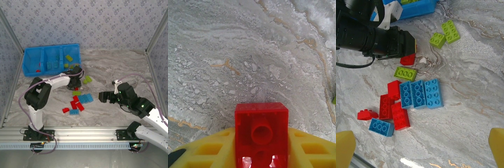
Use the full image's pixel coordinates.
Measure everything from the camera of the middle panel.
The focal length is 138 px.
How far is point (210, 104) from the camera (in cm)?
9.9
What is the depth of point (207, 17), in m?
0.092
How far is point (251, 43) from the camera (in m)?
0.097
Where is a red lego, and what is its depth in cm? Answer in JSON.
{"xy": [261, 121], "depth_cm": 8.1}
